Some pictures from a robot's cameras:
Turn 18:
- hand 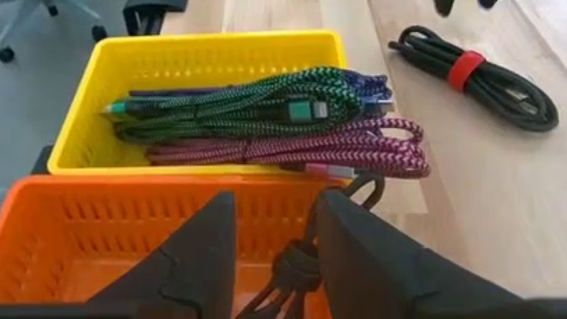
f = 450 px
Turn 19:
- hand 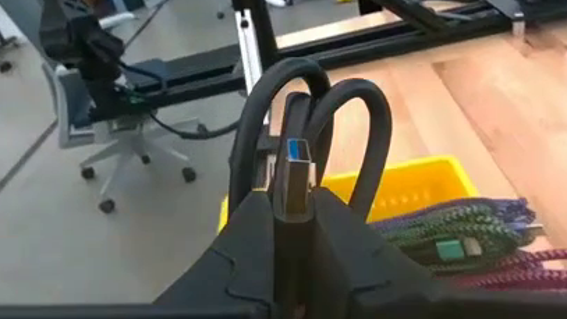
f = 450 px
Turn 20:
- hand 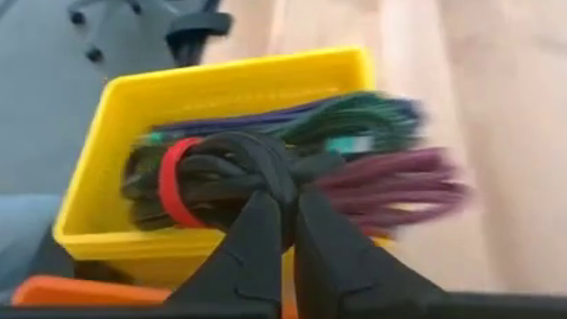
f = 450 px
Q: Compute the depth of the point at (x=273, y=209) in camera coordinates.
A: About 9.2 centimetres
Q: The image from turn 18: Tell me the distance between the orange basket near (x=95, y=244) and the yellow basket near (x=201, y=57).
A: About 12.9 centimetres
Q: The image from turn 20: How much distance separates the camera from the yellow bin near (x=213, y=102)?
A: About 25.6 centimetres
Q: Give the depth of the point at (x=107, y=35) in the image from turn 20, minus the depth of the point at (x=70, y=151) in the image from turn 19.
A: -58.7 centimetres
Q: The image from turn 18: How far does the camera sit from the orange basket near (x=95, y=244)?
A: About 22.4 centimetres
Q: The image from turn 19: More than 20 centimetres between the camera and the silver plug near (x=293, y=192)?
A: No
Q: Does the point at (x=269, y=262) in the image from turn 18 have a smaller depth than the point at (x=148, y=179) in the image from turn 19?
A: Yes
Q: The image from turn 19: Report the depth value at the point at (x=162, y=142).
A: About 228.1 centimetres
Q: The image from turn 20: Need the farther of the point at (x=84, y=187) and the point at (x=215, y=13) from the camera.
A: The point at (x=215, y=13)
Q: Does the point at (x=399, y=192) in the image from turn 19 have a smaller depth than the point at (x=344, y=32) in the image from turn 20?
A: Yes
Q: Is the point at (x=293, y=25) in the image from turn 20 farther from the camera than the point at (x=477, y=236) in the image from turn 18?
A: Yes
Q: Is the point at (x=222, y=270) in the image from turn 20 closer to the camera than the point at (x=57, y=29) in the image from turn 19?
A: Yes
